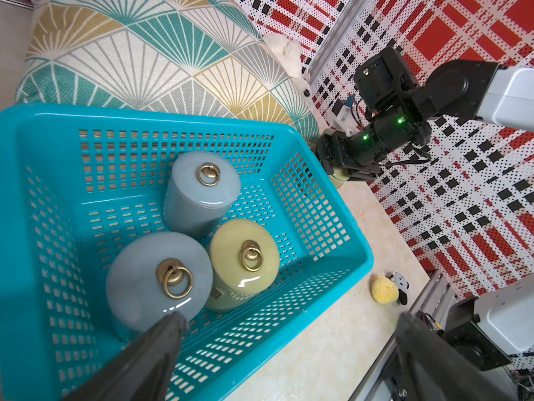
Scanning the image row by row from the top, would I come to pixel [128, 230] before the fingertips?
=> Yes.
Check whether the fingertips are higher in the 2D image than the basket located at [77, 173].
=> No.
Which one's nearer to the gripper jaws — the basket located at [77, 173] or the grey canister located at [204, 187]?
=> The grey canister.
